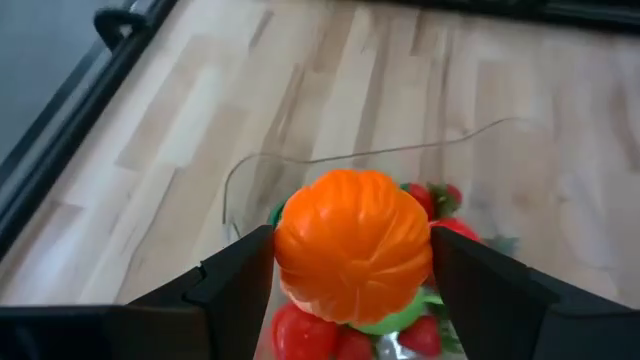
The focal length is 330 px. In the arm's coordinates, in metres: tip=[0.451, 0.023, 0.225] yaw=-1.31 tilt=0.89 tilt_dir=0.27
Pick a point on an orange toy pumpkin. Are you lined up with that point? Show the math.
Orange toy pumpkin: at (352, 257)
Going straight down, the gripper lands at: (352, 239)
Gap right in the picture ≈ 0.000 m
Gap up in the picture ≈ -0.008 m
Picture right, in the arm's axes = (cos(yaw), sin(yaw)) = (cos(-1.31), sin(-1.31)) = (0.258, -0.966)
Picture up, in the arm's axes = (-sin(yaw), cos(yaw)) = (0.966, 0.258)
Move = gap right × picture right + gap up × picture up = 0.000 × (0.258, -0.966) + (-0.008) × (0.966, 0.258) = (-0.008, -0.002) m
New position = tip + move = (0.451, 0.023) + (-0.008, -0.002) = (0.443, 0.021) m
Distance to move = √((-0.008)² + (-0.002)²) = 0.008 m
Lined up (within 0.02 m)? 0.008 < 0.02, so yes
